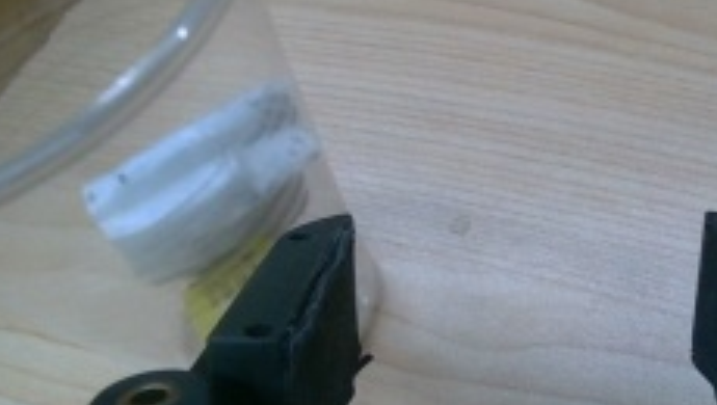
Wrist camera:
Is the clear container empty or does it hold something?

It holds something, including a white item and a yellow one.

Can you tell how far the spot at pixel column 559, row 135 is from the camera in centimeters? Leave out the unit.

16.7

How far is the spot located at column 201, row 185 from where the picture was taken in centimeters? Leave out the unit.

12.1

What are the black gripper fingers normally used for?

They are used for grasping and holding objects.

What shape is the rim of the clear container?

Curved and rounded

